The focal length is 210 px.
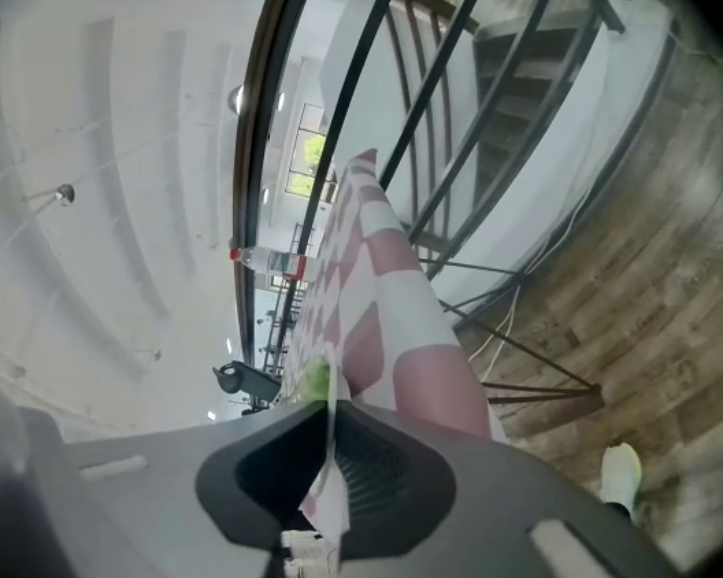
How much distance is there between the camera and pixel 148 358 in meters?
2.668

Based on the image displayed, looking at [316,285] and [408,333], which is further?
[316,285]

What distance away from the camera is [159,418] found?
2.485 meters

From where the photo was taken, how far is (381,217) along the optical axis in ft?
0.764

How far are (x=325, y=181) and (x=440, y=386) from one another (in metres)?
0.602

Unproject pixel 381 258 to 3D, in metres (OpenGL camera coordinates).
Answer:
(0.018, 0.027, -0.183)

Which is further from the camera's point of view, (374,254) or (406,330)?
(374,254)

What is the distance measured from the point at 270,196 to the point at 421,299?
24.617 ft

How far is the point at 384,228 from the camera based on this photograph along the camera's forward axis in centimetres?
21.4

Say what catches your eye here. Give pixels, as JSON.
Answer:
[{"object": "thin white plate", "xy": [330, 433]}]

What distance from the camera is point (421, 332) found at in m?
0.122

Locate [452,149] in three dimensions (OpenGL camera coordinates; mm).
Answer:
(830, 1235, -1631)

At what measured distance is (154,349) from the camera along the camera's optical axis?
2841 mm

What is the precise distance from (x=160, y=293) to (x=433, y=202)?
17.249 ft

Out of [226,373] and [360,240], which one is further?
[226,373]

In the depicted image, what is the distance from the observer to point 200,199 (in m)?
3.870

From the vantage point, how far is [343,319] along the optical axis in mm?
245

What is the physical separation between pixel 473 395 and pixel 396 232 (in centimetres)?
16.0
